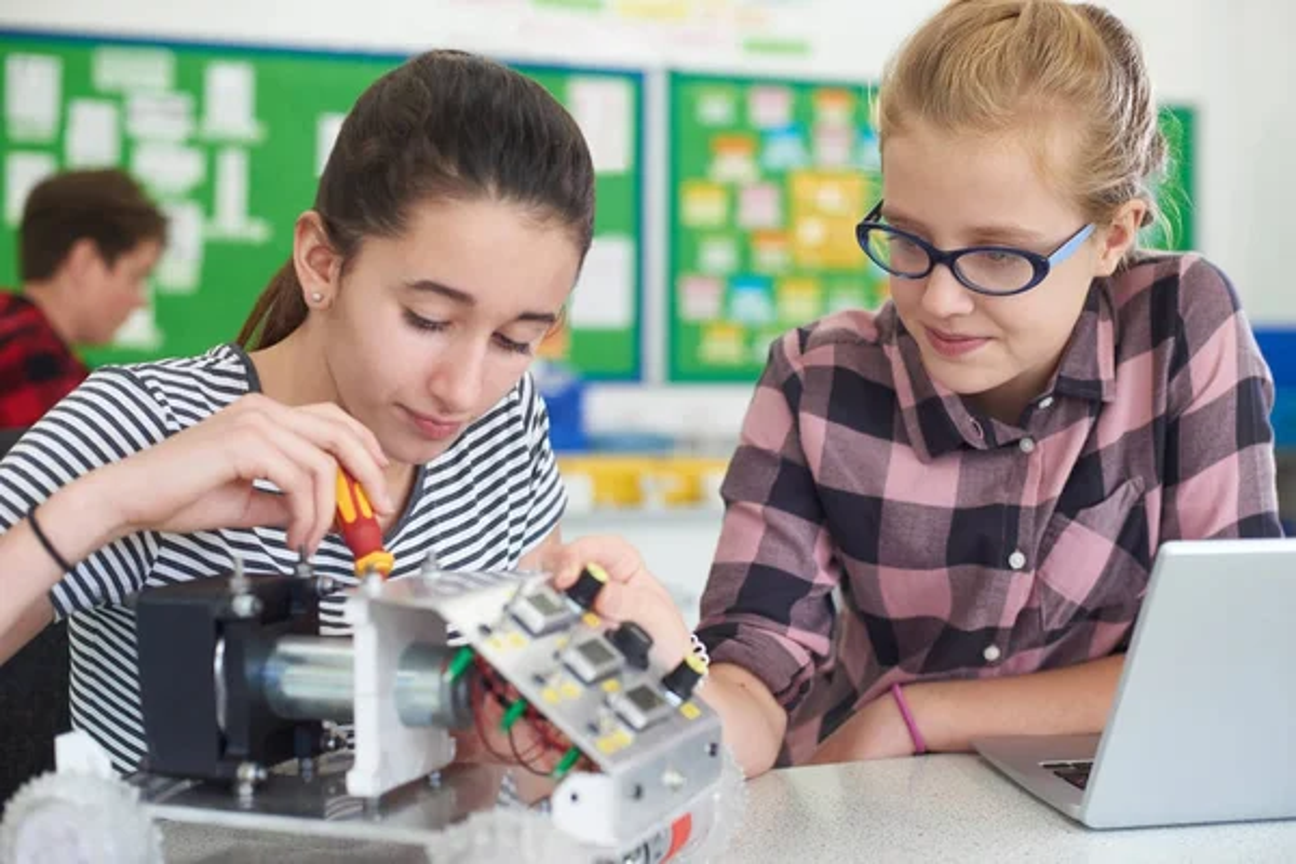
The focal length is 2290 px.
### How long do you think the white plastic component at column 379, row 698 is in meters? Leave out the unit.
0.09

### the depth at the screwdriver in meters? Leave out the unit.
1.25

### Find the distance between the black-framed glasses and the camera. Answer in meters. Leave out the unit.
1.52

### What width must the gripper clear to close on the white plastic component at column 379, row 698 in meters? Leave out the unit.
0.05

